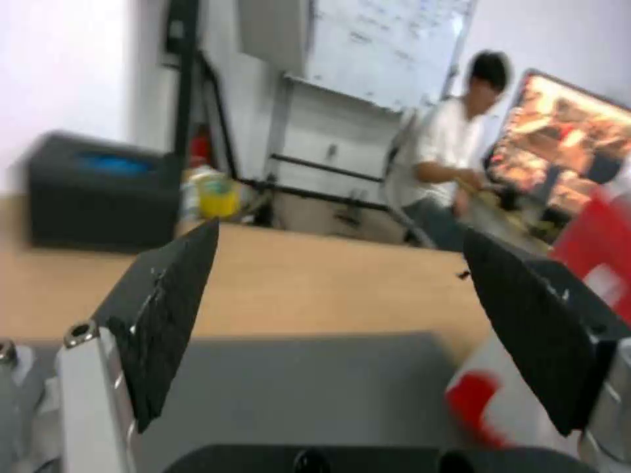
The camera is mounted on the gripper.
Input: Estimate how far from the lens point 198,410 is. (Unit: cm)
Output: 35.3 centimeters
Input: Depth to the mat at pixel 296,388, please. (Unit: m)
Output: 0.414 meters
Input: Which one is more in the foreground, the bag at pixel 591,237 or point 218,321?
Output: The bag at pixel 591,237
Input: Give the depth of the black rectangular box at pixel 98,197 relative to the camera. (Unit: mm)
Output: 455 millimeters
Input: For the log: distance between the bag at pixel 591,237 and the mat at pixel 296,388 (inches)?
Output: 13.5 inches
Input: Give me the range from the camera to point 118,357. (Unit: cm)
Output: 7.4 centimeters
